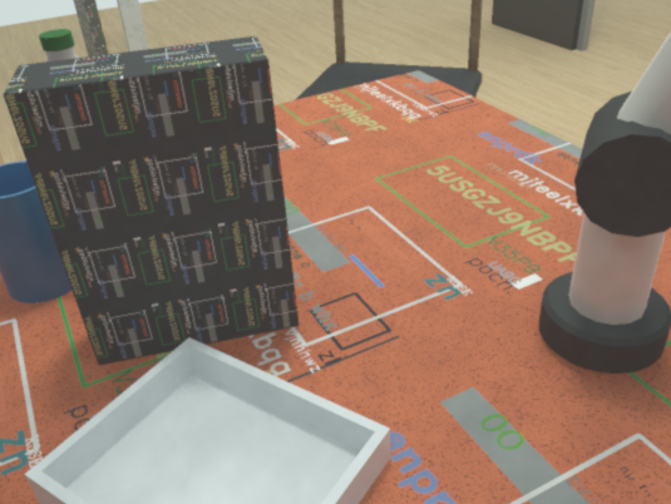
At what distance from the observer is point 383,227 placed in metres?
0.696

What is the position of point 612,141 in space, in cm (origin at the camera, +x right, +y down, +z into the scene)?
(17.3, -6.9, 41.1)

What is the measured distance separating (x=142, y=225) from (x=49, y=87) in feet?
0.375

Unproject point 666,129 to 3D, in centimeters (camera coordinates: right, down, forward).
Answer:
(20.4, -7.6, 40.6)

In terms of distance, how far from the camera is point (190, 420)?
484mm

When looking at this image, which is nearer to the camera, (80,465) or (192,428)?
(80,465)

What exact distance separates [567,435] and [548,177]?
38.7 cm

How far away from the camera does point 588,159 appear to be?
42.4 cm

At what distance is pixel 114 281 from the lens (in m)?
0.503

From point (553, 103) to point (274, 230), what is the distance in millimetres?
2513

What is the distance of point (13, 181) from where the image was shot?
62.3 cm

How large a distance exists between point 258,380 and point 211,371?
5.3 centimetres

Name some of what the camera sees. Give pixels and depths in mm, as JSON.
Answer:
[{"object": "mug", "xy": [18, 232], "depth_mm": 578}, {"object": "box", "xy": [162, 192], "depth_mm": 473}, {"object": "tray", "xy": [212, 463], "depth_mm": 451}]

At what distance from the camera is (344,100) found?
3.295ft

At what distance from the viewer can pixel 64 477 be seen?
1.441 ft

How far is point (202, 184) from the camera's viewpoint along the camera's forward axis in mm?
477
